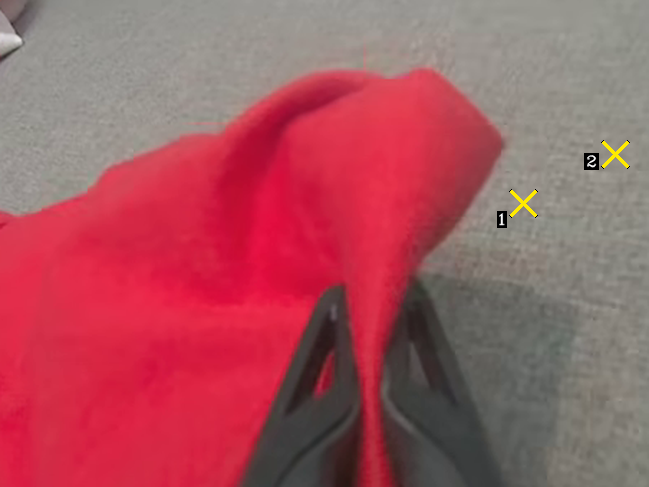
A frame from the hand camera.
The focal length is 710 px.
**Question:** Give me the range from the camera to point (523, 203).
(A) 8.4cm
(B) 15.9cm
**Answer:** B

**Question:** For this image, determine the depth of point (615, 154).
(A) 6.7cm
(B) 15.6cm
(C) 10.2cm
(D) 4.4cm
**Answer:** B

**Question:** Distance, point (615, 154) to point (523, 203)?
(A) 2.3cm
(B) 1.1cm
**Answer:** A

